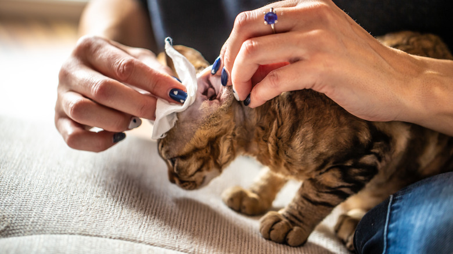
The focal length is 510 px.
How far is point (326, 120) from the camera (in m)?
0.386
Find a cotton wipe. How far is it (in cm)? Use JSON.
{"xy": [173, 108], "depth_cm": 36.3}
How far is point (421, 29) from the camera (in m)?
0.463
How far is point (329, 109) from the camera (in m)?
0.388
